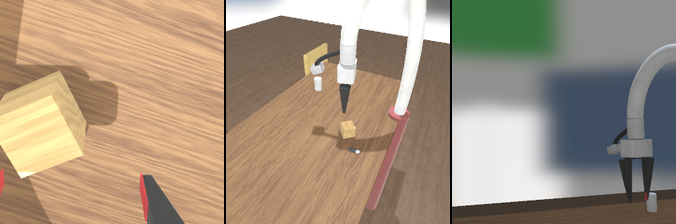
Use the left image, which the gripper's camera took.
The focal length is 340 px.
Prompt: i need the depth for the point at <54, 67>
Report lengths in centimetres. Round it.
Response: 24

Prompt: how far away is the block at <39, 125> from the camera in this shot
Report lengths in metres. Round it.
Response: 0.21

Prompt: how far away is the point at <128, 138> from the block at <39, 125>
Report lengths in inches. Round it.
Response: 3

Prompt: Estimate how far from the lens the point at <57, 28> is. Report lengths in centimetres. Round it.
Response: 23

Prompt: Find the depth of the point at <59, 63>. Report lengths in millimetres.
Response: 241

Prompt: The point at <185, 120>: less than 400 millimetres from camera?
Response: Yes

